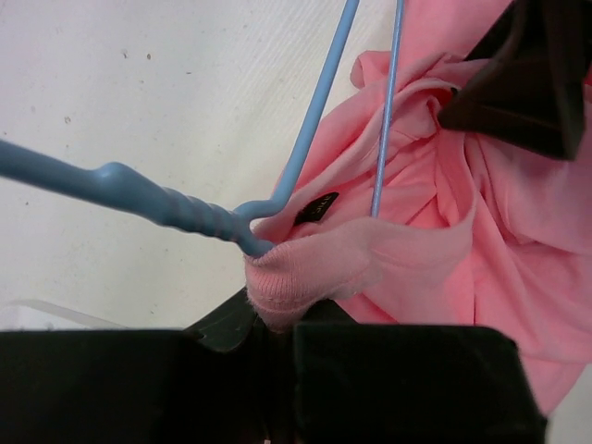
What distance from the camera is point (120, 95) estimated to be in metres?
0.35

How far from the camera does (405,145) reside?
0.24 m

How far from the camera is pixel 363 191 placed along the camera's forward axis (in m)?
0.24

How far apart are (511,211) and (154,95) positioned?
1.026 ft

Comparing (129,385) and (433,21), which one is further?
(433,21)

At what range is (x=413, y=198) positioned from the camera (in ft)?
0.79

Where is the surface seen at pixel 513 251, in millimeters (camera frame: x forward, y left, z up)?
(247, -151, -21)

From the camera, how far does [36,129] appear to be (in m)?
0.37

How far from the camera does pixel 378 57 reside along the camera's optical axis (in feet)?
0.89

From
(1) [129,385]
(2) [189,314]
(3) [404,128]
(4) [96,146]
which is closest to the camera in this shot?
(1) [129,385]

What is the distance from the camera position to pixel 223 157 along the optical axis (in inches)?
12.64

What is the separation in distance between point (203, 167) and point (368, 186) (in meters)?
0.16

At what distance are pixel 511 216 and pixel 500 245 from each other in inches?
0.79

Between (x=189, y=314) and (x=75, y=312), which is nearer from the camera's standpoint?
(x=189, y=314)

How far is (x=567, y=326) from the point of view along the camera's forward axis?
0.779 feet

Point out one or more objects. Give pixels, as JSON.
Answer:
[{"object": "hanger", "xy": [315, 112]}]

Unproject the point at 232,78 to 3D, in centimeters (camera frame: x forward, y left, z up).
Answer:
(32.0, 5.5, 12.6)

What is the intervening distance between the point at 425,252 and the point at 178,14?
0.995ft
